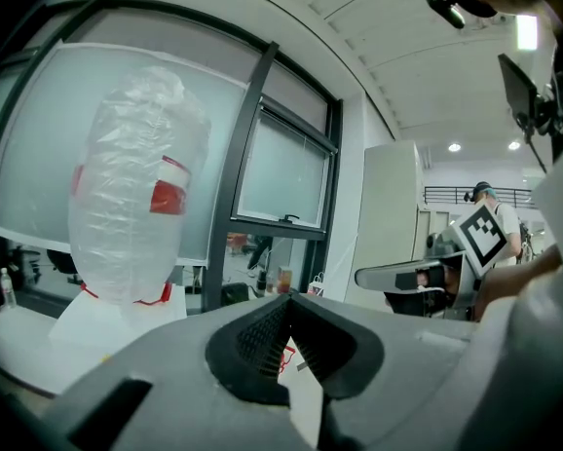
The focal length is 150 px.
Query: Checking: how far is the point at x=312, y=153 from the point at x=257, y=244 in mm? Format: JSON
Result: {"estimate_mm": 905}
Query: Using depth, how far is the point at x=191, y=161 from the point at x=260, y=273 in mm? Format: JSON
Result: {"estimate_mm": 1080}
Query: What's the z-distance of the point at x=191, y=161 from the camera in mm? Format: JSON
Result: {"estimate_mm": 278}
Query: The point at x=260, y=273 — depth in mm? Format: JSON
Result: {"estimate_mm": 1211}
